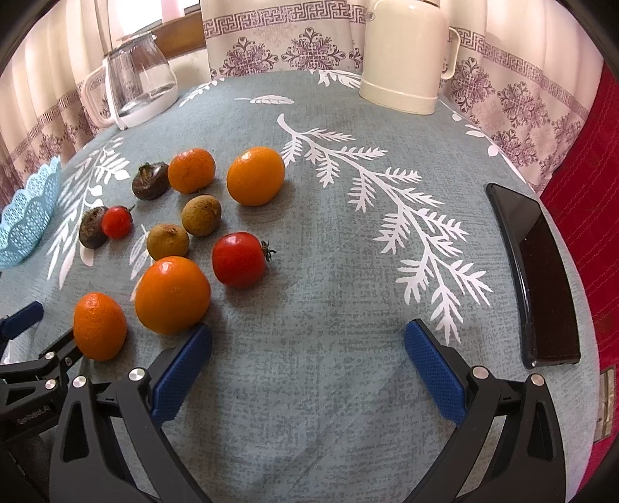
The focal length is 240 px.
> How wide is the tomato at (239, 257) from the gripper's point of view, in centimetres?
around 2.9 cm
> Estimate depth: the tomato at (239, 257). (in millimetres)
around 112 mm
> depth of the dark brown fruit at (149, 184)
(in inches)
around 6.5 in
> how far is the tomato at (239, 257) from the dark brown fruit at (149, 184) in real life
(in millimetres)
around 130 mm
